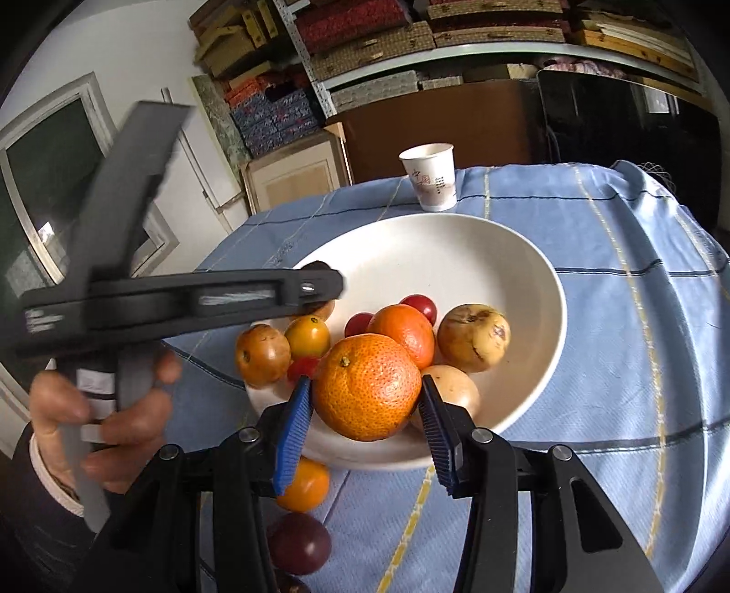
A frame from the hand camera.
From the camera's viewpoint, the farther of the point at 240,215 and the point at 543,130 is the point at 240,215.
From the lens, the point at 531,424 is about 142 mm away.
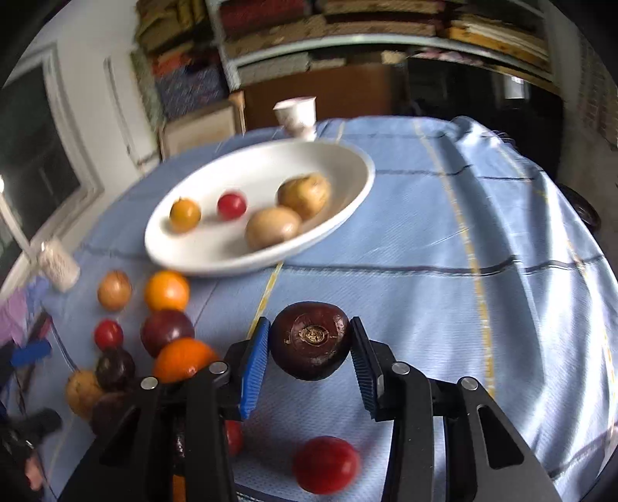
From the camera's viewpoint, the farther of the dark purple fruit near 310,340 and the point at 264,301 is the point at 264,301.
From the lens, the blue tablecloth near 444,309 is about 140 mm away.
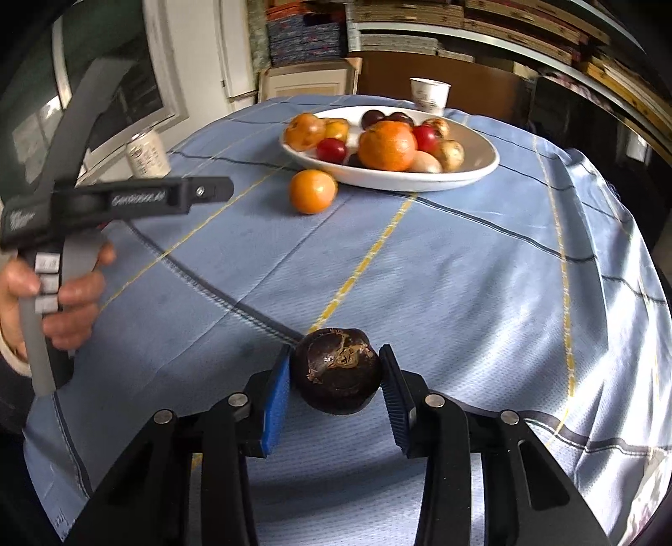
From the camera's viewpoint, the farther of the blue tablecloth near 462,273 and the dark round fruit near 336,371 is the blue tablecloth.
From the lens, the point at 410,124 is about 276 mm away.
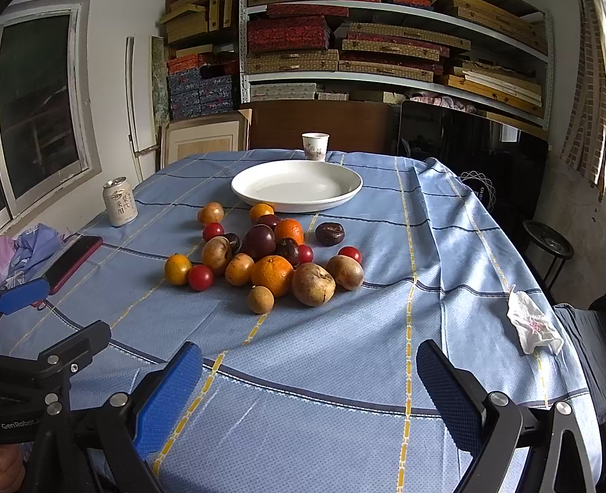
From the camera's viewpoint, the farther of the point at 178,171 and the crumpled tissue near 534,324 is the point at 178,171.
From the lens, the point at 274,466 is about 136 mm away.
